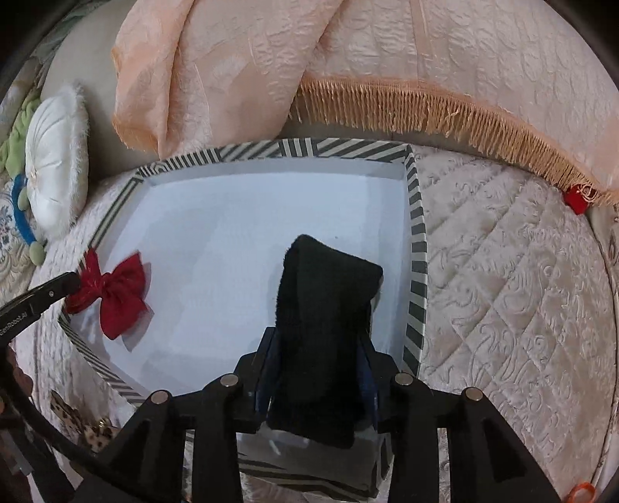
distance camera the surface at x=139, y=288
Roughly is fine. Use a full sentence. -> The distance between the camera and the surface at x=139, y=288 comes out to 17 centimeters.
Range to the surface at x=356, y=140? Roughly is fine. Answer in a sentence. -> From the lens, the surface at x=356, y=140 is about 17 centimeters away.
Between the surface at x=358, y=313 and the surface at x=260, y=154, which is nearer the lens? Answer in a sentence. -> Of the surface at x=260, y=154 and the surface at x=358, y=313, the camera is closer to the surface at x=358, y=313.
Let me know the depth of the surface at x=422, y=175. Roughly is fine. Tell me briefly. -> The depth of the surface at x=422, y=175 is 19 centimeters.
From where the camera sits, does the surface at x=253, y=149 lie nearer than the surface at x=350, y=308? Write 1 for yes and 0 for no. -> 0
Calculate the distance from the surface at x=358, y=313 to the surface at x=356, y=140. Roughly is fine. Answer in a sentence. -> In the real scene, the surface at x=358, y=313 and the surface at x=356, y=140 are separated by 14 centimeters, point to point.
